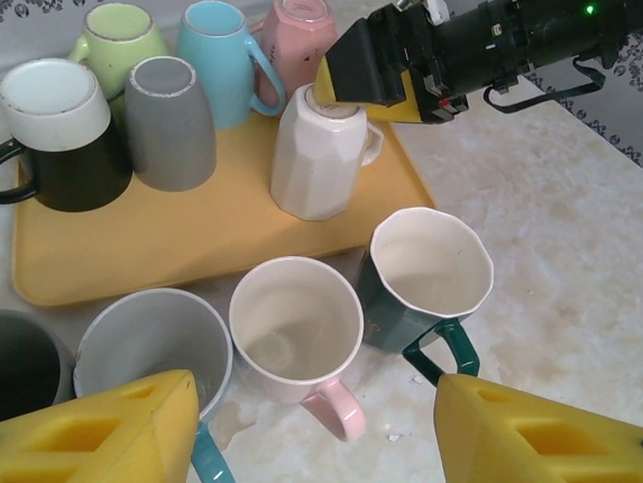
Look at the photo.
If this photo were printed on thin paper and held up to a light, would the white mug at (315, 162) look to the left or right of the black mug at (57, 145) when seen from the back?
left
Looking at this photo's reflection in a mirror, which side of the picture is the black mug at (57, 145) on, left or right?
right
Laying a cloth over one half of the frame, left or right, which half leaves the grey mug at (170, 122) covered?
left
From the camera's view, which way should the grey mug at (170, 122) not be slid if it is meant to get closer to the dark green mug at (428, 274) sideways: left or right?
left
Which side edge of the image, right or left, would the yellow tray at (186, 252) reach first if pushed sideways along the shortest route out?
left
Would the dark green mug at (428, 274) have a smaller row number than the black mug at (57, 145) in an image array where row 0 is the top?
no
